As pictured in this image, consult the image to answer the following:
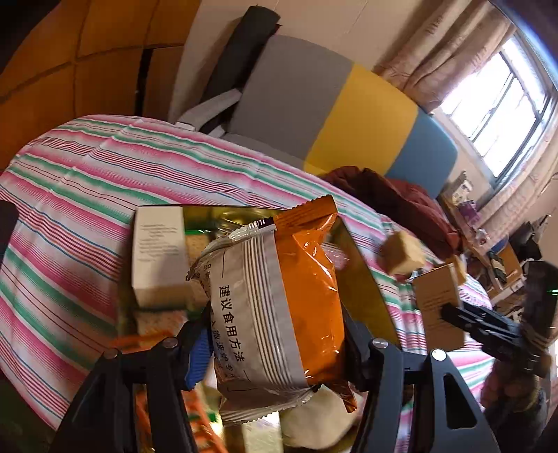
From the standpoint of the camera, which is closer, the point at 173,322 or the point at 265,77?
the point at 173,322

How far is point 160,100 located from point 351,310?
4.269ft

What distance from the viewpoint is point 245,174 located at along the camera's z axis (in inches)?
14.48

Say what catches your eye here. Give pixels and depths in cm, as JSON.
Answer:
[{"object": "snack packet", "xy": [279, 306], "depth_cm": 8.3}]

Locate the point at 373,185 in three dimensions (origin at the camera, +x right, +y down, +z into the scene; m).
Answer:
(0.337, -0.198, 0.658)

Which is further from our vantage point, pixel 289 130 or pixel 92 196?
pixel 289 130

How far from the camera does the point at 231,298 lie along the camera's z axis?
8.8 centimetres

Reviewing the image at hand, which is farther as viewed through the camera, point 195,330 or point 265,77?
point 265,77

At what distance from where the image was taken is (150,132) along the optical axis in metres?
0.356

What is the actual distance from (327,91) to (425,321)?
89.7cm

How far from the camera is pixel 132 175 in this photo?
277mm

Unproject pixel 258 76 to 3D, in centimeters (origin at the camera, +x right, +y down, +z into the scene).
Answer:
(-6.5, -70.2, 70.1)

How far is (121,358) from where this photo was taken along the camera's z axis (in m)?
0.062

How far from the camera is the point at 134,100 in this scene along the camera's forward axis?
0.677 meters

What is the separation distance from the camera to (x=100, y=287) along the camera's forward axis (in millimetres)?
172

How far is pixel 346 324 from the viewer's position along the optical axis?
88mm

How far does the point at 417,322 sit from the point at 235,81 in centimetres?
109.1

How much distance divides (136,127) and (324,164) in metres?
0.778
